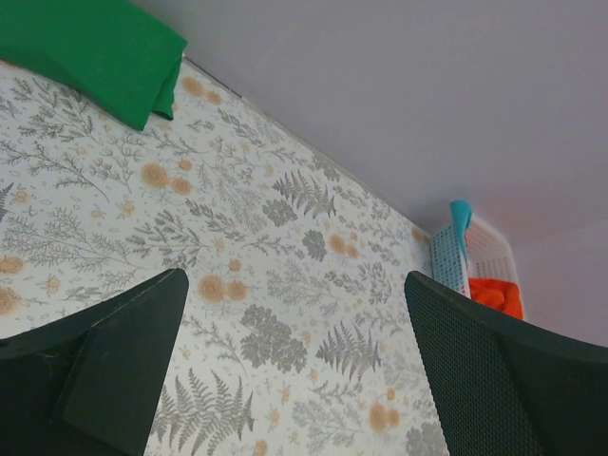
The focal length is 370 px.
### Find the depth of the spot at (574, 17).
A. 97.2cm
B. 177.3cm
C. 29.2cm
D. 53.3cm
D

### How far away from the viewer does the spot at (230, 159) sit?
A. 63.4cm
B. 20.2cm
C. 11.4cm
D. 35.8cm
A

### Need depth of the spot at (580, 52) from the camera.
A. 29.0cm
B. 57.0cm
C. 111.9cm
B

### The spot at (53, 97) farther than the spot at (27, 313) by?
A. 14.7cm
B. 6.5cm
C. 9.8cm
C

